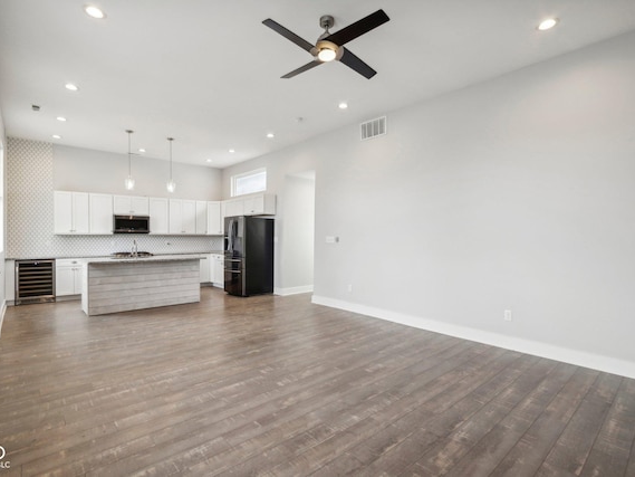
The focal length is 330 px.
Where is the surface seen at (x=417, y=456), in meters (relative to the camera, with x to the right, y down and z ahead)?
(0.57, 1.24, 1.88)

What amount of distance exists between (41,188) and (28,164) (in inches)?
19.2

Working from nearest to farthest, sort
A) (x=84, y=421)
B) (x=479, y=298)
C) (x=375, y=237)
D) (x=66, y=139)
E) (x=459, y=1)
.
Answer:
(x=84, y=421), (x=459, y=1), (x=479, y=298), (x=375, y=237), (x=66, y=139)

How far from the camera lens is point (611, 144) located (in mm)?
3151

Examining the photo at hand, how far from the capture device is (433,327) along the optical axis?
443cm

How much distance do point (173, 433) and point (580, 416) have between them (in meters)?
2.79

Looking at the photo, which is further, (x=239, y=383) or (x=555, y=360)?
(x=555, y=360)

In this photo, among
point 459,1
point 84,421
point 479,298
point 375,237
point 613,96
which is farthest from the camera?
point 375,237

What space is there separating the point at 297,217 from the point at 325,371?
14.6 ft

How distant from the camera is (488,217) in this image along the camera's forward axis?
396cm

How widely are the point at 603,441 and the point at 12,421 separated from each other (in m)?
3.80

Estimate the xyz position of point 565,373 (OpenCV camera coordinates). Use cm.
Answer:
(231, 126, 309)

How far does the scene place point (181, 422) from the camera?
2180 millimetres

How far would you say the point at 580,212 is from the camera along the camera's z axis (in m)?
3.30

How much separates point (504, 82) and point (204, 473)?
4608 millimetres

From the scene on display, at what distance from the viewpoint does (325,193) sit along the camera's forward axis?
6071 millimetres

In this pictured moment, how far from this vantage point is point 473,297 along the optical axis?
4.08 meters

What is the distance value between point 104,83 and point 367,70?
324 centimetres

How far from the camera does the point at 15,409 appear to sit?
91.5 inches

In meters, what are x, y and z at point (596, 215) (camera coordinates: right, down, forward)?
(2.71, -0.23, 3.21)

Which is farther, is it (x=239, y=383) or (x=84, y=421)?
(x=239, y=383)

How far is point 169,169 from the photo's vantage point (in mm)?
8229

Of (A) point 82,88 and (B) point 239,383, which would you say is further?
(A) point 82,88
